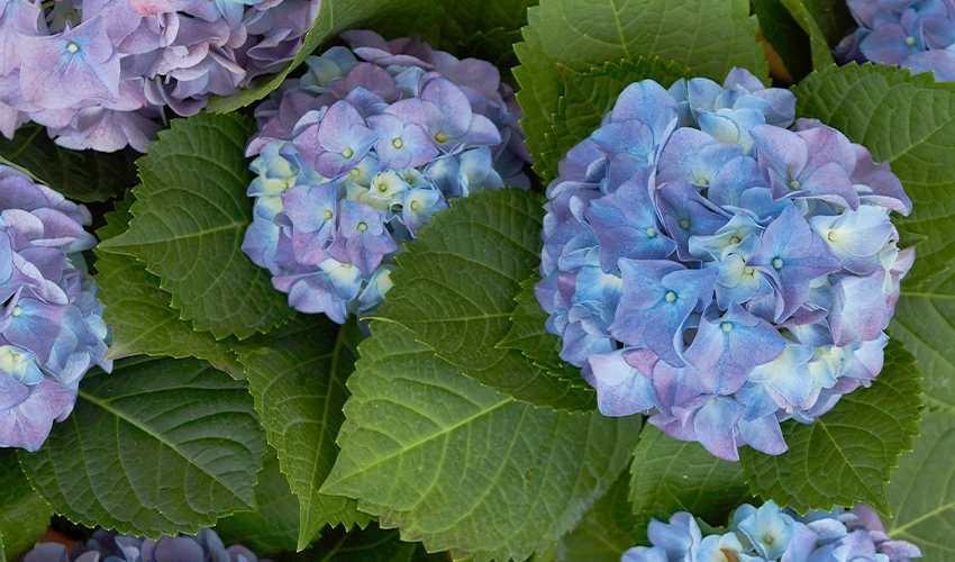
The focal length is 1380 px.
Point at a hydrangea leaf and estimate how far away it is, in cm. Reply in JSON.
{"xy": [152, 450], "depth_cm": 58.1}
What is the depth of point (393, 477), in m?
0.56
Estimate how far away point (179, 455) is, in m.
0.58
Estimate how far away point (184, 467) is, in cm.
57.7
